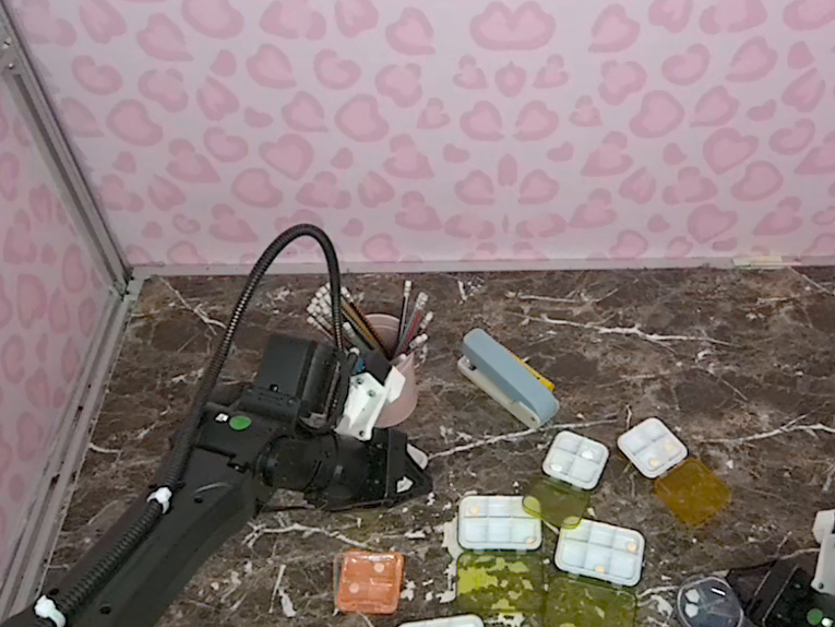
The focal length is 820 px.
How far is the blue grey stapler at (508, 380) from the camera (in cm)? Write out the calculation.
Opposite edges: (463, 340), (553, 420)
True size ~ 15.5 cm
Size in pixels = sqrt((553 - 463)**2 + (420 - 340)**2) = 120 px
Distance from the camera = focal length * true size / size in pixels = 820 * 15.5 / 120 = 105.9 cm
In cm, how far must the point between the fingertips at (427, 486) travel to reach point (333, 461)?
14.4
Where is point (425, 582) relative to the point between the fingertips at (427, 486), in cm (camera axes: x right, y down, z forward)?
-0.8, 12.9, 11.0
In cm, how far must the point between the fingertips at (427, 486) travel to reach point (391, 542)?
17.3
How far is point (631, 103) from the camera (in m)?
1.069
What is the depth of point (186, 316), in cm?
118.6
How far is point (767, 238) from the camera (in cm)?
123.6
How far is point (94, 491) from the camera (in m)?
1.003
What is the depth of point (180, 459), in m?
0.567
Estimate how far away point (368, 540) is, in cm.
95.3
